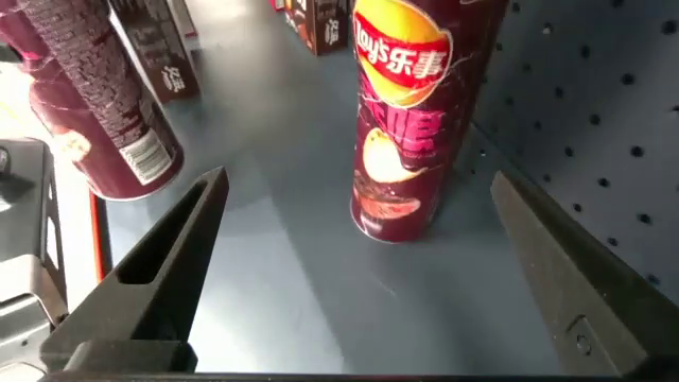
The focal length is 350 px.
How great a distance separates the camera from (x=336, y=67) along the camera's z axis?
40.8cm

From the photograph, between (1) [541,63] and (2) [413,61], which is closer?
(2) [413,61]

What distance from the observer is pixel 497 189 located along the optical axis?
0.116 metres

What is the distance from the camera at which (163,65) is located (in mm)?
337

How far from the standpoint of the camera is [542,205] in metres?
0.098

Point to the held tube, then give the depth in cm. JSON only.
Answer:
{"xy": [90, 106], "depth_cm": 18.6}

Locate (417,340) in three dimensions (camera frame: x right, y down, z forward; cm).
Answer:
(5.3, 10.1, 23.1)

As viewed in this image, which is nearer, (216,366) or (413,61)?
(413,61)

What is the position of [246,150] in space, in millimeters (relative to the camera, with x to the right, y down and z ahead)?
(-89, -39, 336)

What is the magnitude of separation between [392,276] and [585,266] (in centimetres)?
18.8

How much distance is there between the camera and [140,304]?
69mm

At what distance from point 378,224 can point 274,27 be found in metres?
0.337

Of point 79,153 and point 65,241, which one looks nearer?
point 79,153

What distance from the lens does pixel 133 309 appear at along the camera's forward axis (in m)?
0.068

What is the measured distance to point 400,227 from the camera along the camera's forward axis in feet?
0.797

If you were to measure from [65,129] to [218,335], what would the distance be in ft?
0.521

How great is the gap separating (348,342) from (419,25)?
0.646 feet

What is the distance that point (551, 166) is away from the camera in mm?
214
